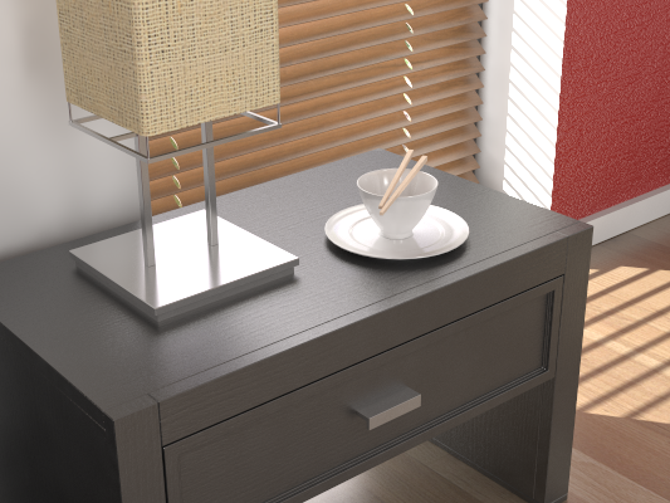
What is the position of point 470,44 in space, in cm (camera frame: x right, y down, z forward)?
(27, -42, 227)

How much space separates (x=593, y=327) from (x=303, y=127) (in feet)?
2.11

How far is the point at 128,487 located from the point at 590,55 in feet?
4.85

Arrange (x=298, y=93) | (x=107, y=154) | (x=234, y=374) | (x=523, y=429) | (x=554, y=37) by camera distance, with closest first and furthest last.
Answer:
(x=234, y=374) → (x=107, y=154) → (x=523, y=429) → (x=298, y=93) → (x=554, y=37)

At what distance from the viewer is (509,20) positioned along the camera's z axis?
225 cm

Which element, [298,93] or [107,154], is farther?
[298,93]

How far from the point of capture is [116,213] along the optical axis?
58.8 inches

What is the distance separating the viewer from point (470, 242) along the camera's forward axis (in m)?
1.40

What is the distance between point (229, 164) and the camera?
6.43 feet

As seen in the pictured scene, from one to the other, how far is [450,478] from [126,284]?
25.6 inches

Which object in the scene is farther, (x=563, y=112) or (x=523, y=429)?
(x=563, y=112)

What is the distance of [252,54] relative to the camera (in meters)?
1.18

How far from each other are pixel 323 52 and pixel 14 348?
991 millimetres

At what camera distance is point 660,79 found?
7.90 feet

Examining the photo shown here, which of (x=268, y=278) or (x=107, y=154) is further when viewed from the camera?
(x=107, y=154)

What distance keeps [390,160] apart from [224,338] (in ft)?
1.90

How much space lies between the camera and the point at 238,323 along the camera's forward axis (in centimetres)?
121

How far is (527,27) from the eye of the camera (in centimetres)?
222

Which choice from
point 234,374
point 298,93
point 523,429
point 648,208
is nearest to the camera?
point 234,374

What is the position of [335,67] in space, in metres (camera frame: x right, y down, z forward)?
(0.00, -0.34, 2.04)

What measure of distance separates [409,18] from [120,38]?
1.08m

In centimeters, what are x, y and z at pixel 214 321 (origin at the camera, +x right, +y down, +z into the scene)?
(-13, 8, 121)

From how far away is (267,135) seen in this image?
78.5 inches
